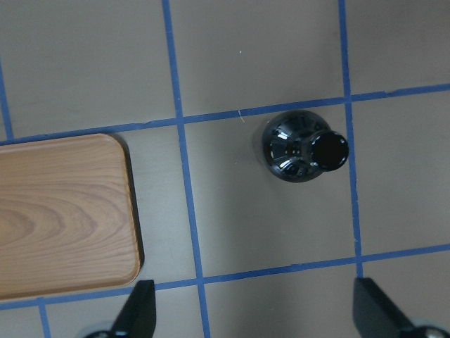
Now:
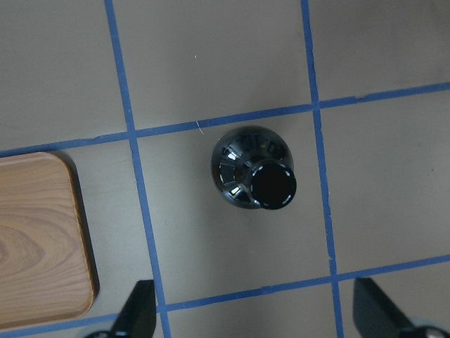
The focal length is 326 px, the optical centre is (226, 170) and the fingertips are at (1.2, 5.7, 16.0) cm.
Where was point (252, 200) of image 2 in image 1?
[311, 163]
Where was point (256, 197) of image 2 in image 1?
[315, 160]
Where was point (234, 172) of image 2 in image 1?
[286, 147]
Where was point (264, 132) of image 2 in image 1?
[309, 114]
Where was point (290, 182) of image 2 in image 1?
[344, 147]
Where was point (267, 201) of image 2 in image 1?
[326, 163]
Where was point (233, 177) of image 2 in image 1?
[284, 152]
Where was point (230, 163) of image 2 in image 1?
[280, 141]
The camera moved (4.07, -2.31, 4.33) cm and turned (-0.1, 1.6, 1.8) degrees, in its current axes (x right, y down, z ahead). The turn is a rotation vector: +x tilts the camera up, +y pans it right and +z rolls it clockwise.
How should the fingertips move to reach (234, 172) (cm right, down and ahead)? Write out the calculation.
Match in image 1: (286, 147)
Lens distortion: small
Without the rotation = (286, 147) rotated by (0.1, -1.6, -1.8) degrees = (276, 145)
Shift in x = 276 - 234 = 42 px
Pixels from centre = 276 - 226 = 50 px
Depth = (focal length · move right - pixels from centre · move ahead) / shift = (326 · 4.07 - 50 · 4.33) / 42 = (1326.82 - 216.5) / 42 = 1110.32 / 42 = 26.4 cm
Right of the camera = (x - centre x) · depth / focal length = (234 - 226) · 26.4 / 326 = 0.6 cm
Down from the camera = (y - centre y) · depth / focal length = (172 - 170) · 26.4 / 326 = 0.2 cm
From the fingertips = (right, down, depth) - fingertips = (0.6, 0.2, 26.4) - (1.2, 5.7, 16.0) = (-0.6, -5.5, 10.4) cm
Would closing now pinch that exact spot? no
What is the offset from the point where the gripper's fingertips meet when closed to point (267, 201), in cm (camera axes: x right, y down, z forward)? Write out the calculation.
Match in image 1: (326, 163)
Lens distortion: small
Without the rotation = (326, 163) rotated by (0.1, -1.6, -1.8) degrees = (316, 160)
Shift in x = 316 - 267 = 49 px
Pixels from centre = 316 - 226 = 90 px
Depth = (focal length · move right - pixels from centre · move ahead) / shift = (326 · 4.07 - 90 · 4.33) / 49 = (1326.82 - 389.7) / 49 = 937.12 / 49 = 19.1 cm
Right of the camera = (x - centre x) · depth / focal length = (267 - 226) · 19.1 / 326 = 2.4 cm
Down from the camera = (y - centre y) · depth / focal length = (201 - 170) · 19.1 / 326 = 1.8 cm
From the fingertips = (right, down, depth) - fingertips = (2.4, 1.8, 19.1) - (1.2, 5.7, 16.0) = (1.2, -3.9, 3.1) cm
Would closing now pinch that exact spot? no
